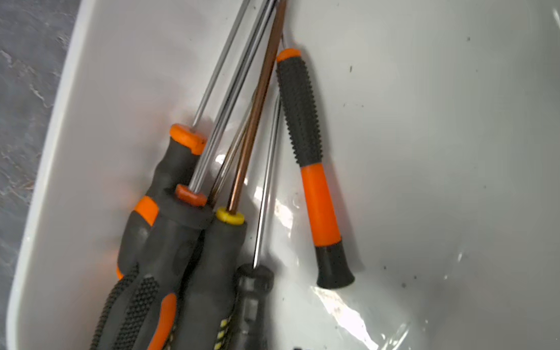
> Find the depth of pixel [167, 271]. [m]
0.137 m
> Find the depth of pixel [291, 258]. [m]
0.163 m
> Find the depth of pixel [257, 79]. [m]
0.157 m
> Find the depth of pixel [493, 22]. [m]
0.146 m
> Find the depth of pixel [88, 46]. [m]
0.108 m
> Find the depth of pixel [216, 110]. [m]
0.160 m
